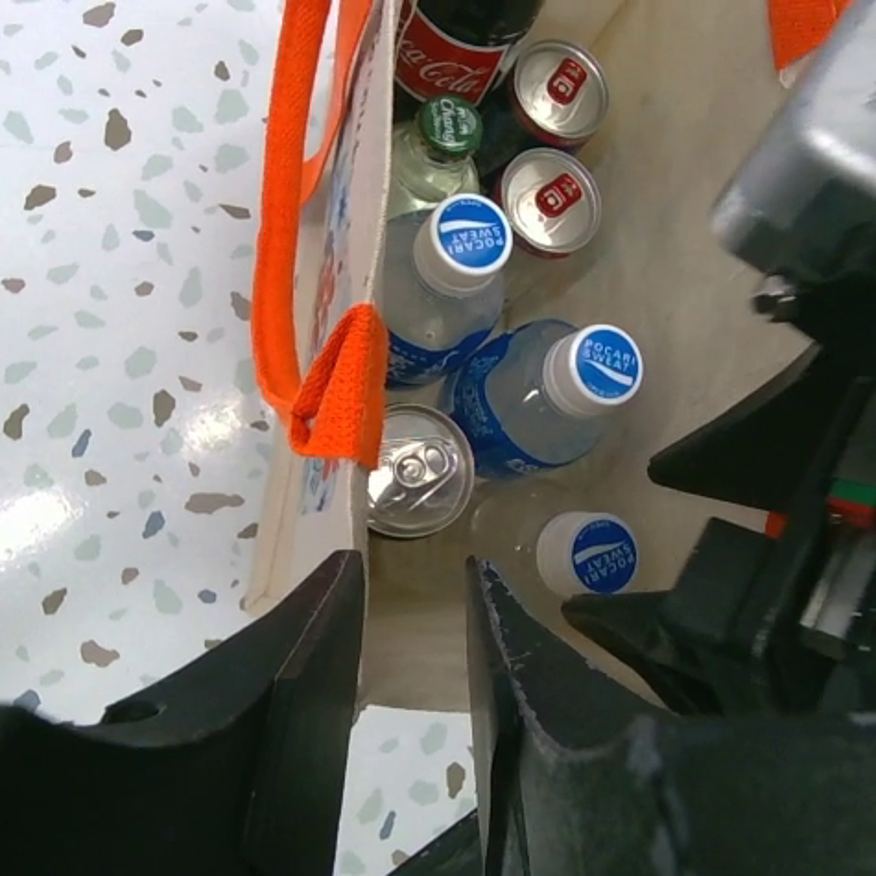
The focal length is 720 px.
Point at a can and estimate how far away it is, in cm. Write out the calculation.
Position in the image: (423, 480)
Opposite edges: (420, 406), (420, 537)
Span in pixels = 537 − 406 = 131 px
Physical span ≈ 5.3 cm
Distance = focal length × physical span ÷ span in pixels = 720 × 5.3 ÷ 131 = 29.1 cm
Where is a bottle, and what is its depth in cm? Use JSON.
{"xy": [447, 253], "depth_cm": 23.9}
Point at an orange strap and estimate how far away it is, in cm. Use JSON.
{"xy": [332, 414], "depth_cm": 17.6}
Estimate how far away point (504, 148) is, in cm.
34.6
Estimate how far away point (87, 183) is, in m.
0.404
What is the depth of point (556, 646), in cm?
9.4
